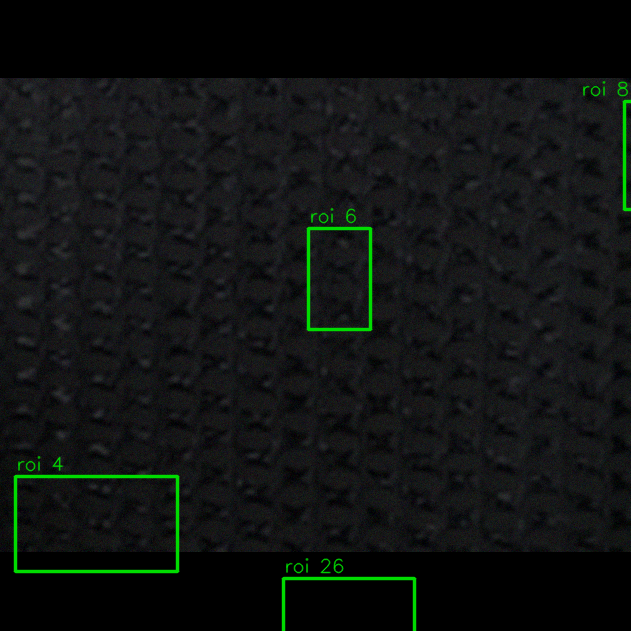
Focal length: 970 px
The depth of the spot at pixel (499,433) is 8.6 cm.
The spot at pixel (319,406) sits 8.3 cm from the camera.
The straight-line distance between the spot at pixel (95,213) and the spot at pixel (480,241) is 3.2 cm.
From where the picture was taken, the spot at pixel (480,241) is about 8.4 cm away.
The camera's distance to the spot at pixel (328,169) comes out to 8.1 cm.
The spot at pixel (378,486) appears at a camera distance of 8.5 cm.
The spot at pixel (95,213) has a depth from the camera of 7.8 cm.
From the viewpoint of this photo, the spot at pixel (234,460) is 8.2 cm away.
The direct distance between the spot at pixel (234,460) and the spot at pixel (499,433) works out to 2.2 cm.
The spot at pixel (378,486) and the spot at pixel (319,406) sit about 0.8 cm from each other.
